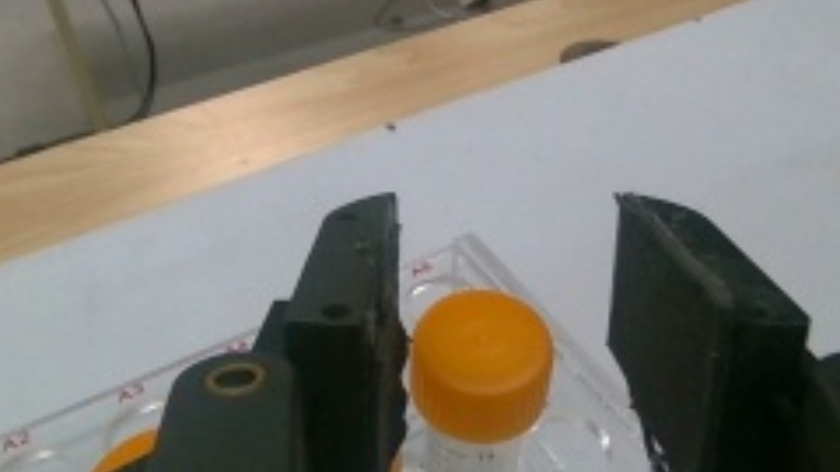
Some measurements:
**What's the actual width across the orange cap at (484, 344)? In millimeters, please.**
17 mm

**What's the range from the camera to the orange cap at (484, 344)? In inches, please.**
3.7 in

